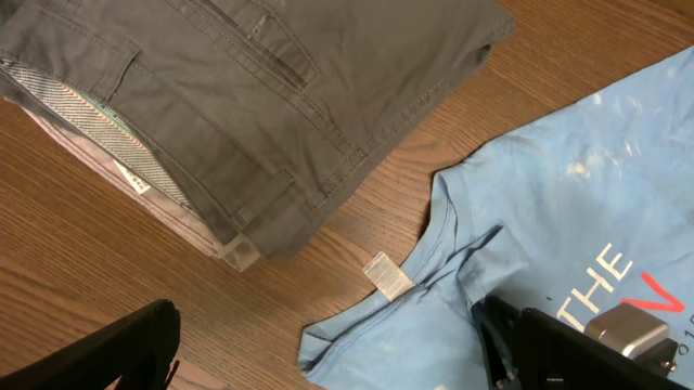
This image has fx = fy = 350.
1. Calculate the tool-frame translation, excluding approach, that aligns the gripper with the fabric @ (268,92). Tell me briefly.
Move the gripper 2.2 inches left and 1.1 inches up.
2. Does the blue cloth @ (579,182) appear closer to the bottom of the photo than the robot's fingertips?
No.
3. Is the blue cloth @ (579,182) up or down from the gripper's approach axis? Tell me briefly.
Shift down.
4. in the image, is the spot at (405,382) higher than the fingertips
No.
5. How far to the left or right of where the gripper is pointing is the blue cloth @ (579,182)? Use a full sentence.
Seen from the wrist camera, the blue cloth is offset from the fingertips by 8.8 inches right.
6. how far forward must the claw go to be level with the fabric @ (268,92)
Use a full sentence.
Counting only the direction the gripper points, the fabric @ (268,92) is ahead of the jaw tips by 7.3 inches.
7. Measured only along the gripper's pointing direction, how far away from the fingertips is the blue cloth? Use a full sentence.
Measured along the approach axis, the fingertips are short of the blue cloth by 9.5 inches.
